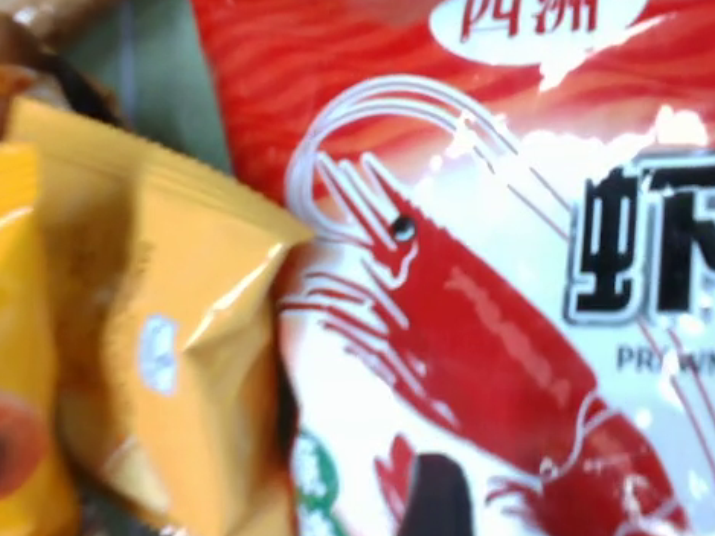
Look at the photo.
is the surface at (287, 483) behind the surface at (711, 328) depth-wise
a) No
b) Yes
b)

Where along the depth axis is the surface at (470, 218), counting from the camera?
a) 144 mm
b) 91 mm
a)

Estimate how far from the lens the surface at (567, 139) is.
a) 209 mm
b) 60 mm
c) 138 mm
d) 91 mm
c)

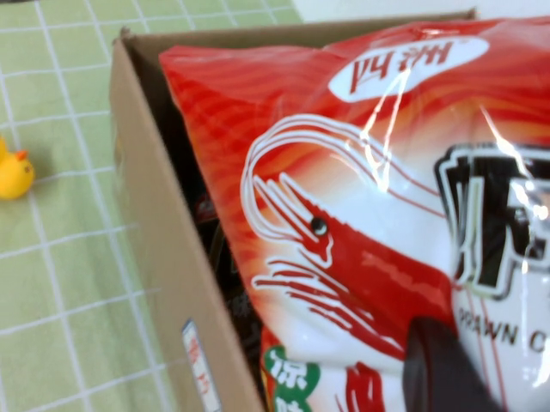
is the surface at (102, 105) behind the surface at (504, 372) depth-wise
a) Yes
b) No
a)

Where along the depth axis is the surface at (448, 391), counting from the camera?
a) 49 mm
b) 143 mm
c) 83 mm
c)

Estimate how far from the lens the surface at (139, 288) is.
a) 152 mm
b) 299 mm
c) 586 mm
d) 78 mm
b)

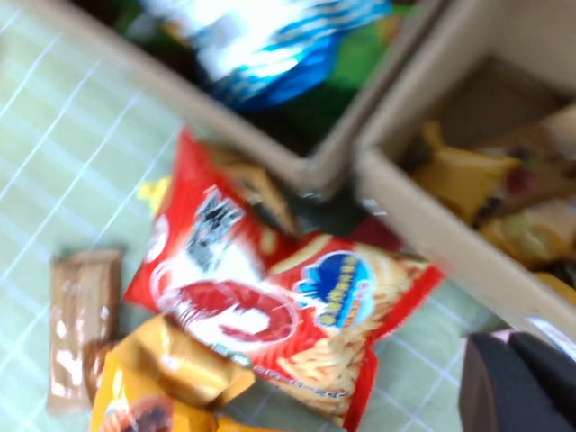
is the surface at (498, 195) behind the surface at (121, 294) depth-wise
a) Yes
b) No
b)

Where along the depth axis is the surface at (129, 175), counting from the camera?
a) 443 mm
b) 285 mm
a)

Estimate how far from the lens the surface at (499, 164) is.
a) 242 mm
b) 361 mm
b)

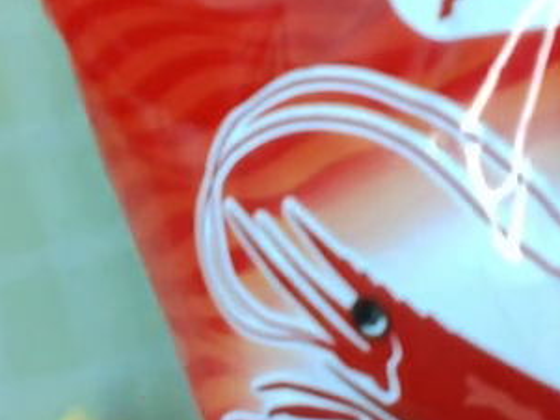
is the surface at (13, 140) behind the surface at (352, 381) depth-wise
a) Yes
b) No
a)

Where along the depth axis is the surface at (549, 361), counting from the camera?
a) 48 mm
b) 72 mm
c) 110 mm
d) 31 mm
c)

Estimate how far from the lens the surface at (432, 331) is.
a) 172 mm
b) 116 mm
b)

